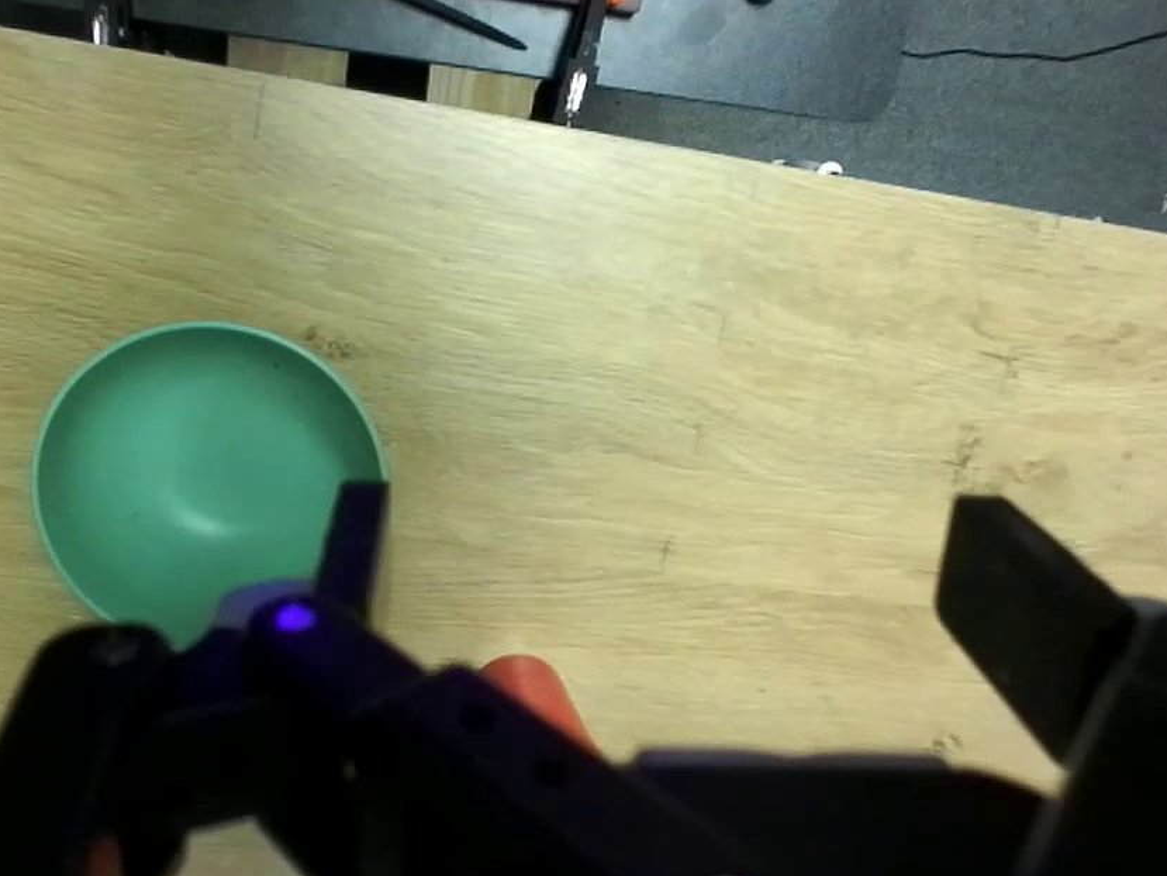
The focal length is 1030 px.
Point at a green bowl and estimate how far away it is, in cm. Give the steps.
Position in the image: (210, 433)
Edge pixels: (48, 554), (343, 384)
Span in pixels = sqrt((343 - 48)**2 + (554 - 384)**2) = 340 px
Real span ~ 14.8 cm
Distance from the camera = focal length * real span / span in pixels = 1030 * 14.8 / 340 = 44.8 cm
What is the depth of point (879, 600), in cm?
55.6
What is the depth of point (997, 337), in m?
0.522
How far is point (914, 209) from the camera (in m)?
0.502
